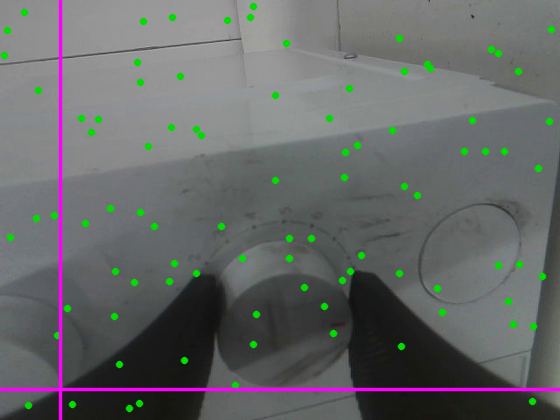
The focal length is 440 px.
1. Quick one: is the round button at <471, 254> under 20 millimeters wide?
No
